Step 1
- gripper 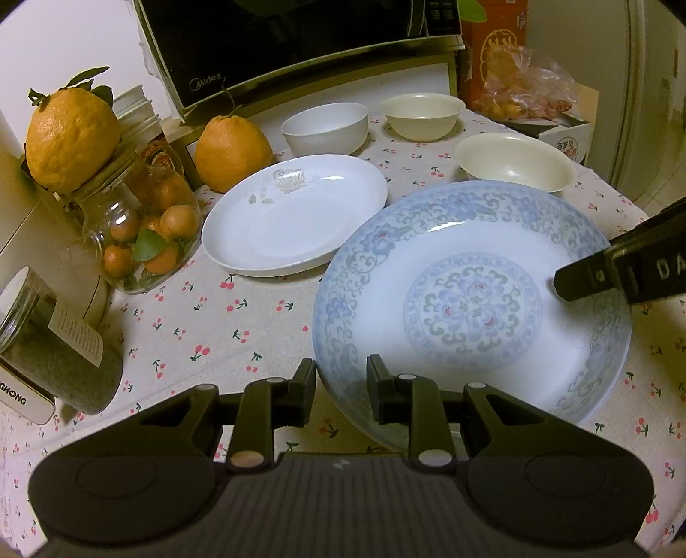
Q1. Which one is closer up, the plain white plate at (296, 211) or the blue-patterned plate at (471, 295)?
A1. The blue-patterned plate

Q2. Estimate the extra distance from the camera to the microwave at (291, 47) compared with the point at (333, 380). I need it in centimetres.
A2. Around 15.7 cm

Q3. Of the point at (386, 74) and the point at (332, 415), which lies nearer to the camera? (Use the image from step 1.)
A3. The point at (332, 415)

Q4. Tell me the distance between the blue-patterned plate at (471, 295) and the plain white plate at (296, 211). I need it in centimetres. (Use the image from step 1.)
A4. Around 19.0 cm

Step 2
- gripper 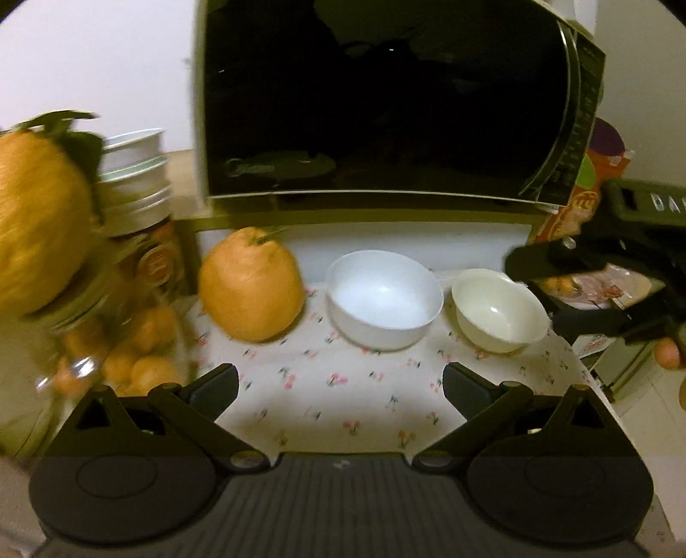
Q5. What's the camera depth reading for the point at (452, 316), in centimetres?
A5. Around 33.4 cm

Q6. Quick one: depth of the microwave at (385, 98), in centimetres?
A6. Around 21.5 cm

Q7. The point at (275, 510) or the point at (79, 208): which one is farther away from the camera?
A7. The point at (79, 208)

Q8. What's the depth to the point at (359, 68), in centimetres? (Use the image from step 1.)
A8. Around 39.5 cm

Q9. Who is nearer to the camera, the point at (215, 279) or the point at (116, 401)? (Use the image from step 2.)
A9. The point at (116, 401)

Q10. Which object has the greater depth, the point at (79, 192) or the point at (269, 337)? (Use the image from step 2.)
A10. The point at (269, 337)

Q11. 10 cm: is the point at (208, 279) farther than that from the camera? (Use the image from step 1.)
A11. Yes

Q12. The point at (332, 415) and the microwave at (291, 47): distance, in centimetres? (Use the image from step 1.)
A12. Around 39.5 cm

